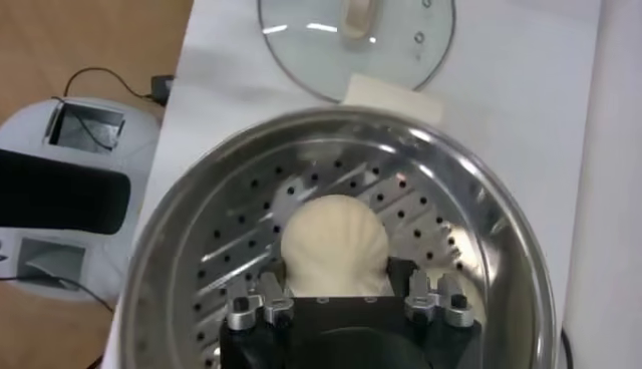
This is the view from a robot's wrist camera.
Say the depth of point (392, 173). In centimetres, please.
30.5 centimetres

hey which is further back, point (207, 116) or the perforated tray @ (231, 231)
Point (207, 116)

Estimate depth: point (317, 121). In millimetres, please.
239 millimetres

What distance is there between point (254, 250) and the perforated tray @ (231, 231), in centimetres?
2.6 centimetres

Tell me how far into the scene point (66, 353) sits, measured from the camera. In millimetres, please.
1051 millimetres

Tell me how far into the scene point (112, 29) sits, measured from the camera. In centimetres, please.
117.7 centimetres

